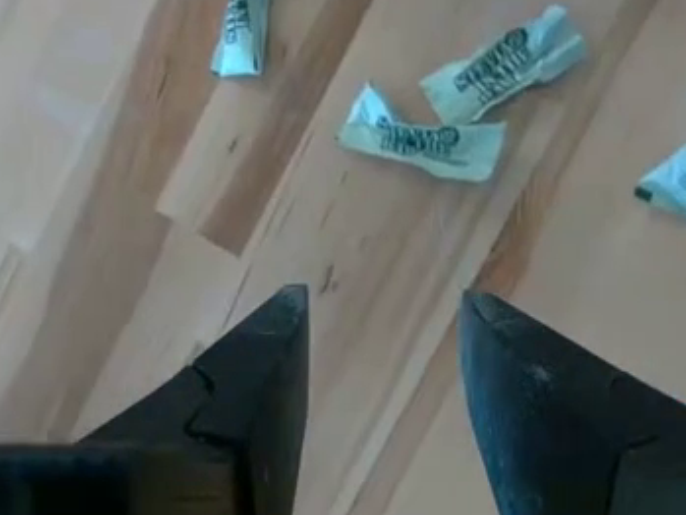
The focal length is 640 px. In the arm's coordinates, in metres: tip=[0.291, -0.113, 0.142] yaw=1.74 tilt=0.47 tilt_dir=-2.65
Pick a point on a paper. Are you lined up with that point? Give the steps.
Paper: pixel (677, 187)
Spot straight below the gripper: (420, 295)
Gap right in the image ≈ 0.094 m
Gap up in the image ≈ 0.040 m
Image right, in the arm's axes = (cos(yaw), sin(yaw)) = (cos(1.74), sin(1.74)) = (-0.168, 0.986)
Image up, in the arm's axes = (-sin(yaw), cos(yaw)) = (-0.986, -0.168)
Move = gap right × image right + gap up × image up = 0.094 × (-0.168, 0.986) + 0.040 × (-0.986, -0.168) = (-0.055, 0.086) m
New position = tip + move = (0.291, -0.113) + (-0.055, 0.086) = (0.236, -0.027) m
Length of the move = √((-0.055)² + 0.086²) = 0.102 m
Lined up (within 0.02 m)? 0.102 ≥ 0.02, so no
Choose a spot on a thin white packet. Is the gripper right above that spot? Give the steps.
Thin white packet: pixel (455, 150)
Spot straight below the gripper: (420, 295)
Gap right in the image ≈ 0.015 m
Gap up in the image ≈ 0.055 m
Image right, in the arm's axes = (cos(yaw), sin(yaw)) = (cos(1.74), sin(1.74)) = (-0.168, 0.986)
Image up, in the arm's axes = (-sin(yaw), cos(yaw)) = (-0.986, -0.168)
Move = gap right × image right + gap up × image up = 0.015 × (-0.168, 0.986) + 0.055 × (-0.986, -0.168) = (-0.057, 0.006) m
New position = tip + move = (0.291, -0.113) + (-0.057, 0.006) = (0.234, -0.107) m
Length of the move = √((-0.057)² + 0.006²) = 0.057 m
Lined up (within 0.02 m)? 0.057 ≥ 0.02, so no
